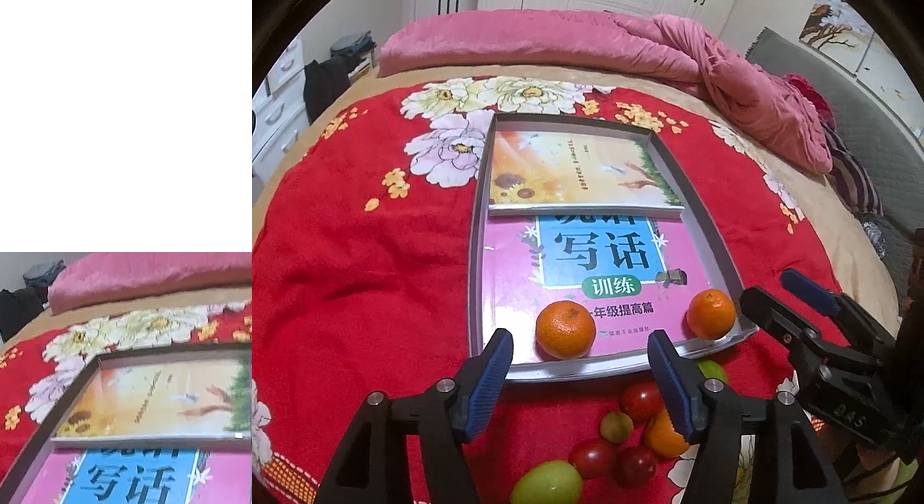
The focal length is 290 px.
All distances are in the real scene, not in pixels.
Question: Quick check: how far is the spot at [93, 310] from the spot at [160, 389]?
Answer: Around 497 mm.

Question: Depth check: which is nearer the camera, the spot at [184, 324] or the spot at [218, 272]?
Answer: Going with the spot at [184, 324].

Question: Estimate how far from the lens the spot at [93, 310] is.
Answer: 767 mm or so.

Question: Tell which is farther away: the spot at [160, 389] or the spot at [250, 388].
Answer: The spot at [160, 389], it's more distant.

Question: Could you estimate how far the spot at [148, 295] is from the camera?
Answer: Around 725 mm.

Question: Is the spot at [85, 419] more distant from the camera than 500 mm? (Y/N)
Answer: N

